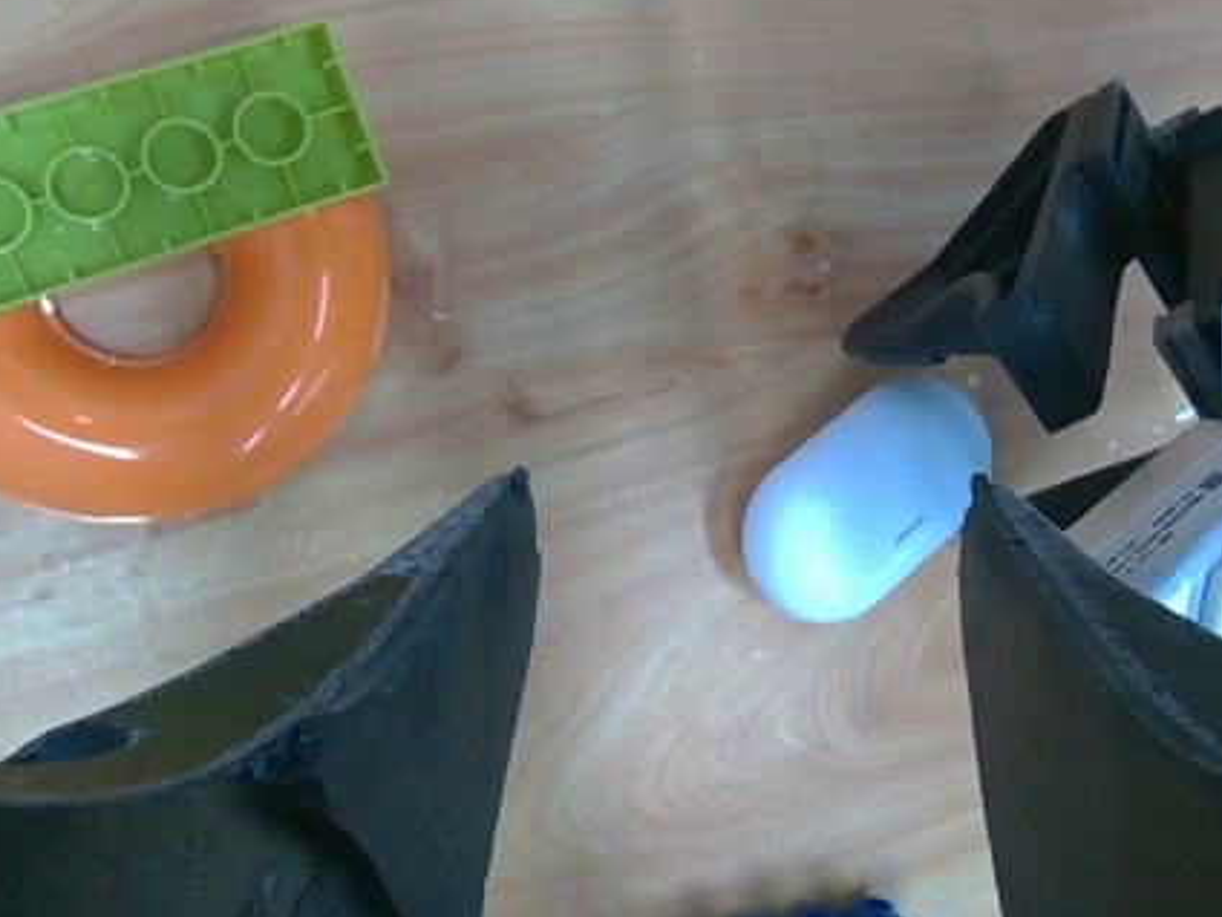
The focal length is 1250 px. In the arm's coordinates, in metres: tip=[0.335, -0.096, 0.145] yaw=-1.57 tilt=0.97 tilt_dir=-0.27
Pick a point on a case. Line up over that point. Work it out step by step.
Case: at (863, 500)
Where the gripper would land: (521, 450)
Offset right in the image ≈ 0.072 m
Offset up in the image ≈ -0.010 m
Image right, in the arm's axes = (cos(yaw), sin(yaw)) = (cos(-1.57), sin(-1.57)) = (0.001, -1.000)
Image up, in the arm's axes = (-sin(yaw), cos(yaw)) = (1.000, 0.001)
Move = offset right × image right + offset up × image up = 0.072 × (0.001, -1.000) + (-0.010) × (1.000, 0.001) = (-0.010, -0.072) m
Goal = tip + move = (0.335, -0.096) + (-0.010, -0.072) = (0.325, -0.168) m
Distance to move = √((-0.010)² + (-0.072)²) = 0.073 m
Already lined up (within 0.02 m)? 0.073 ≥ 0.02, so no
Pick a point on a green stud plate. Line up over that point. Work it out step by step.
Green stud plate: at (64, 220)
Where the gripper would land: (521, 450)
Offset right in the image ≈ -0.087 m
Offset up in the image ≈ 0.041 m
Image right, in the arm's axes = (cos(yaw), sin(yaw)) = (cos(-1.57), sin(-1.57)) = (0.001, -1.000)
Image up, in the arm's axes = (-sin(yaw), cos(yaw)) = (1.000, 0.001)
Move = offset right × image right + offset up × image up = -0.087 × (0.001, -1.000) + 0.041 × (1.000, 0.001) = (0.041, 0.087) m
Goal = tip + move = (0.335, -0.096) + (0.041, 0.087) = (0.376, -0.009) m
Distance to move = √(0.041² + 0.087²) = 0.096 m
Already lined up (within 0.02 m)? 0.096 ≥ 0.02, so no
